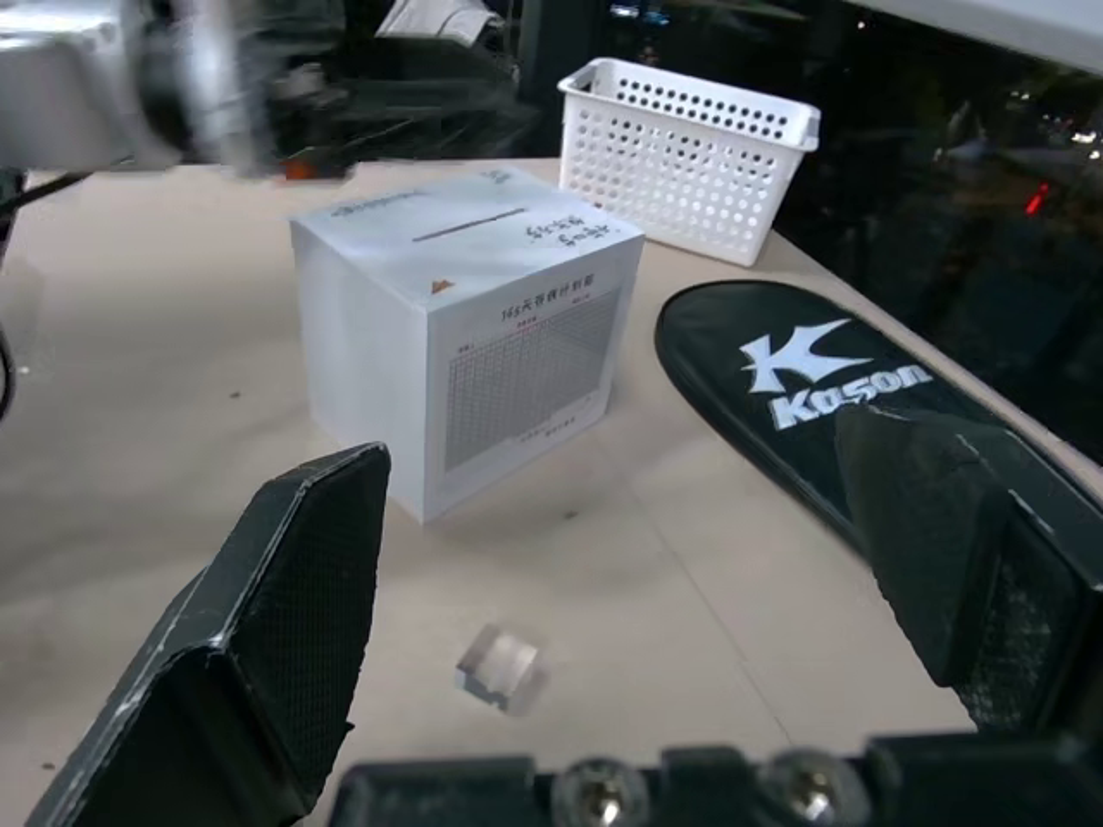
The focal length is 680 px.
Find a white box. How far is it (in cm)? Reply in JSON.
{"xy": [459, 329], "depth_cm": 32.1}
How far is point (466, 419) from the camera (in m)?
0.36
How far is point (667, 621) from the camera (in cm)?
36.9
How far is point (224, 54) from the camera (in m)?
0.23
